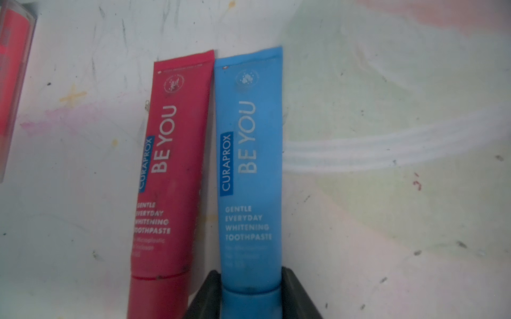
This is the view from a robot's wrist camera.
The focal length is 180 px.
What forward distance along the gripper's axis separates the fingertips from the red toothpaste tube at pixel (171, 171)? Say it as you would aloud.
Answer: one inch
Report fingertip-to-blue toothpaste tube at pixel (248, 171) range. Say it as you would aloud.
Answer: two inches
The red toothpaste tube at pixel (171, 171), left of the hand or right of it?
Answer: left
